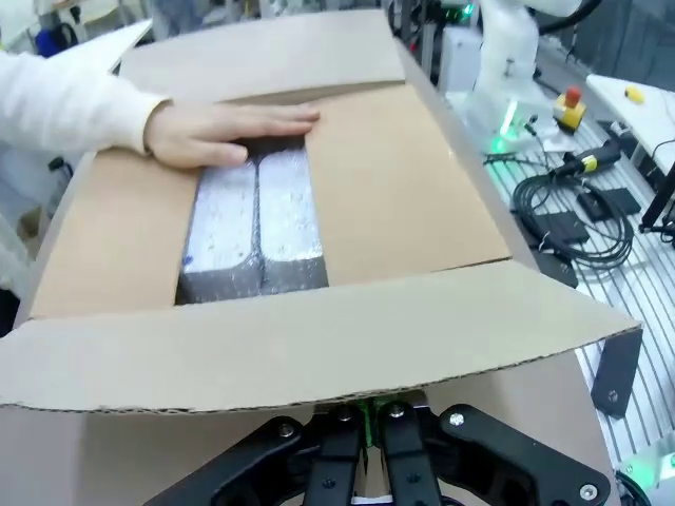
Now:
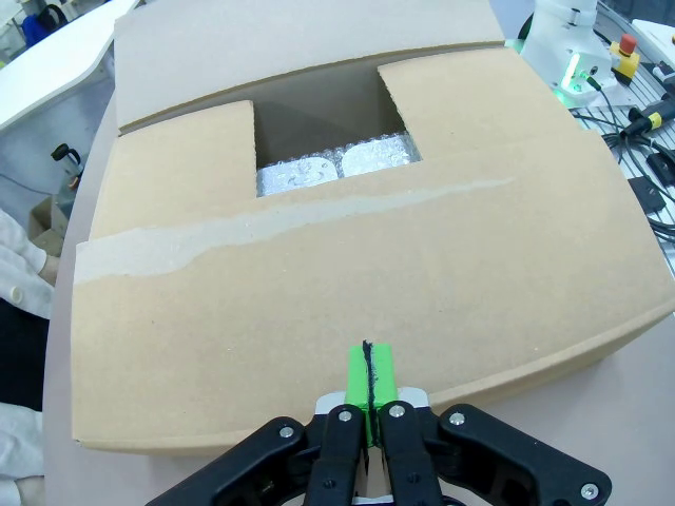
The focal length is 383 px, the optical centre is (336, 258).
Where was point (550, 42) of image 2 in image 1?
[489, 91]
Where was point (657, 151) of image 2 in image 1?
[589, 190]
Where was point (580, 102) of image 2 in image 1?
[517, 148]
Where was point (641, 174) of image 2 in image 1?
[568, 209]
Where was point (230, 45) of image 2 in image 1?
[195, 77]
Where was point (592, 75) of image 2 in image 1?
[531, 123]
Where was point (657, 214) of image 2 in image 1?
[581, 244]
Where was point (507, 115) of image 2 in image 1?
[383, 131]
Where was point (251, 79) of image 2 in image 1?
[205, 103]
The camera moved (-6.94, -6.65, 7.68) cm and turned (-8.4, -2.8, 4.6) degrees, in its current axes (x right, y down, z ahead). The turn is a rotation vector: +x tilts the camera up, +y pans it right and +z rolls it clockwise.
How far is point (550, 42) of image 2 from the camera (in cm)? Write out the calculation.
Same point in image 1: (489, 91)
Lens distortion: too large to triangulate
Estimated depth ~ 51.7 cm
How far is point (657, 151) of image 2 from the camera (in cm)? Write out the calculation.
Same point in image 1: (589, 190)
Lens distortion: too large to triangulate
Estimated depth ~ 48.7 cm
